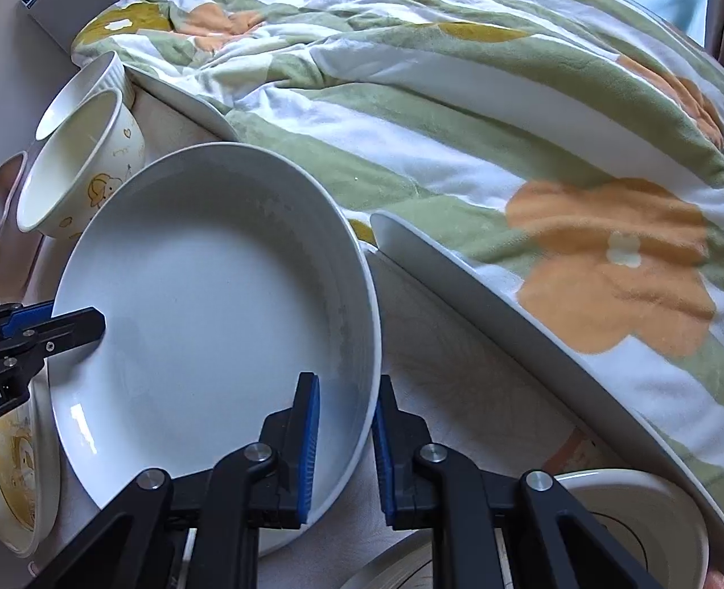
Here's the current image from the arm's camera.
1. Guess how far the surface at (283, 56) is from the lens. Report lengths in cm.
Roughly 46.3 cm from the viewpoint.
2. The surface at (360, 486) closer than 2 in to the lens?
no
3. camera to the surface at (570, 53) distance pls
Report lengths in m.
The depth is 0.277 m.
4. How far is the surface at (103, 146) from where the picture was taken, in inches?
5.7 in from the camera.
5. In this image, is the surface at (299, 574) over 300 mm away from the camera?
no
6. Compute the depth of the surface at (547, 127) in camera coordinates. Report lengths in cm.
Somewhere near 33.4 cm.
